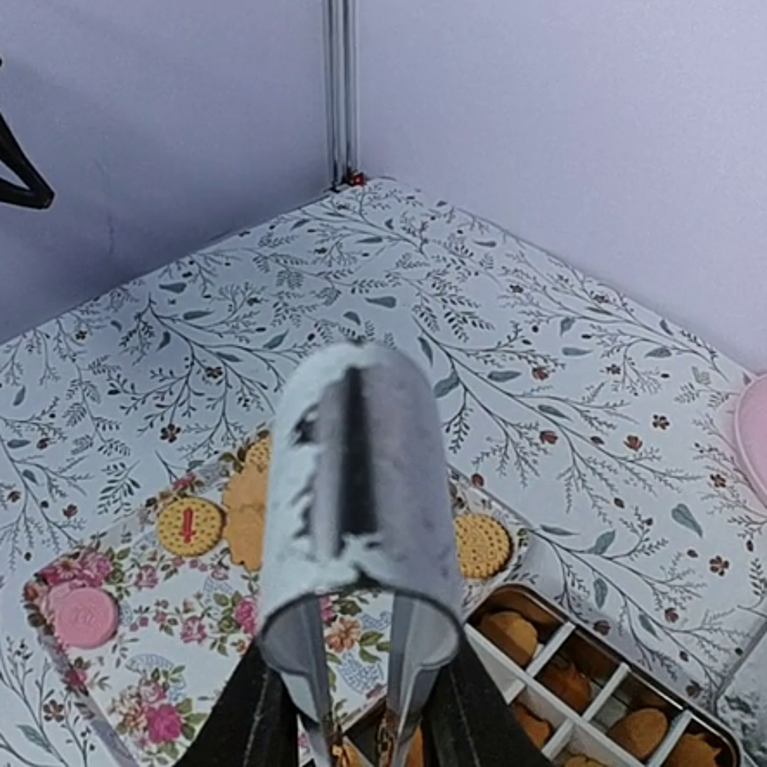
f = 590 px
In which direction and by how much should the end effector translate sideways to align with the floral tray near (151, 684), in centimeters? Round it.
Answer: Close to 12 centimeters left.
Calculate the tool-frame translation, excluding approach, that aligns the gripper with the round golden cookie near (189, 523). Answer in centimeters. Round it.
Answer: You'd move 11 centimeters left and 19 centimeters down.
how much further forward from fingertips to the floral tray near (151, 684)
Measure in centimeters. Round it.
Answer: Roughly 13 centimeters ahead of the tips.
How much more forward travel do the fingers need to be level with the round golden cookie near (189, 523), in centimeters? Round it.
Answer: 24 centimeters in the pointing direction.
